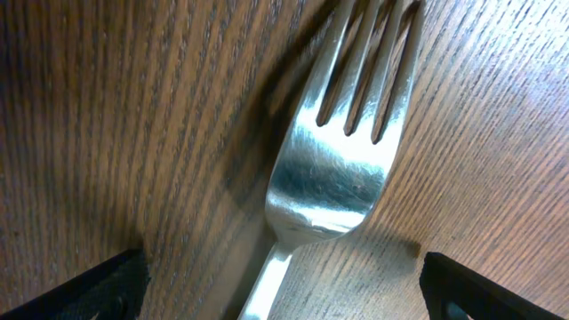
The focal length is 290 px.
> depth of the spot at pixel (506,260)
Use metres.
Maybe 0.099 m.
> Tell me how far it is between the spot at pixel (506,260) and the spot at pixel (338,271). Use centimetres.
My estimate is 5.8 cm.
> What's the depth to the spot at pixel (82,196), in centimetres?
Maybe 8.8 cm.
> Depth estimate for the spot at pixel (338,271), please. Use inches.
About 4.0 in from the camera.
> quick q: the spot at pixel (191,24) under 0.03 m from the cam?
no
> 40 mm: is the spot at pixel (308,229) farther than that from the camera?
yes
